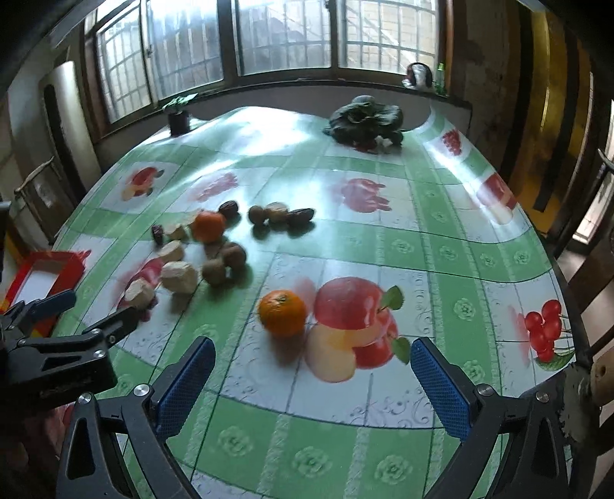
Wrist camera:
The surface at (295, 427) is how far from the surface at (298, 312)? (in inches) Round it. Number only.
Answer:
3
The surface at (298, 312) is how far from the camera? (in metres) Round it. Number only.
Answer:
0.15
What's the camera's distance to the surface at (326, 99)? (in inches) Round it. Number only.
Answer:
40
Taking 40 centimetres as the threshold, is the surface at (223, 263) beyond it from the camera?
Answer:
no
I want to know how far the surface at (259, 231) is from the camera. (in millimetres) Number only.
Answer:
249
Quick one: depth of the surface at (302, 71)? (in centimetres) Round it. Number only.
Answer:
98
